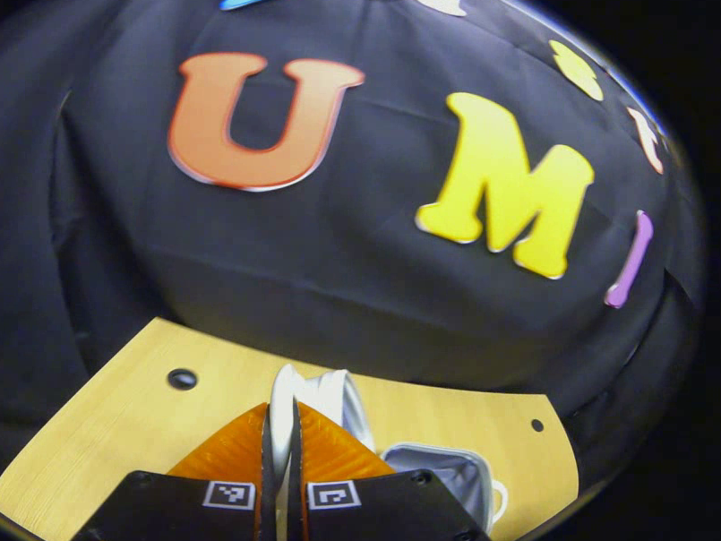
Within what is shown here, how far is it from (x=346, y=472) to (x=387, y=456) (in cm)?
35.2

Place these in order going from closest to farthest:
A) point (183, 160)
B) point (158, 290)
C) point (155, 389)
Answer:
point (155, 389) → point (183, 160) → point (158, 290)

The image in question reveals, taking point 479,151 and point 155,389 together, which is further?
point 479,151

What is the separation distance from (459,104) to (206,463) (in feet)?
1.82

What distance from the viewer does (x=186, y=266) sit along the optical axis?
17.15 inches

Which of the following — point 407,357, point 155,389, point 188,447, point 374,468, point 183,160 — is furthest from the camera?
point 407,357

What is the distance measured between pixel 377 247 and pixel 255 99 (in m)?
0.34

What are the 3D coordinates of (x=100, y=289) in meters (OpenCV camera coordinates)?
(-0.548, 0.040, 0.426)

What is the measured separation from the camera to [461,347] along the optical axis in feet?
1.82

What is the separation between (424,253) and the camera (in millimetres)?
473

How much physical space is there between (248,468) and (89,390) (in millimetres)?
429

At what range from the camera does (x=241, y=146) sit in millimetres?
387

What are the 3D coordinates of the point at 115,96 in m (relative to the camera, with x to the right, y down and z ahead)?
(-0.396, -0.377, 0.274)

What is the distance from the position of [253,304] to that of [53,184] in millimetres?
510

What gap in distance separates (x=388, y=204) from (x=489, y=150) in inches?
8.65

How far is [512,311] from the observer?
52.9 centimetres

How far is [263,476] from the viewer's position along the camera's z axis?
0.06 metres

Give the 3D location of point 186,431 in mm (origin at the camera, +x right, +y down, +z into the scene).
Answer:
(-227, 259, 286)

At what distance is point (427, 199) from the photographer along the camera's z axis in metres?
0.45

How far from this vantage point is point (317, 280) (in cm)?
47.6

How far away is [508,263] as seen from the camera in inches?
19.39

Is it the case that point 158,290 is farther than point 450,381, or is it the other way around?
point 450,381

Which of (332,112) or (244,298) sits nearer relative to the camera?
(332,112)
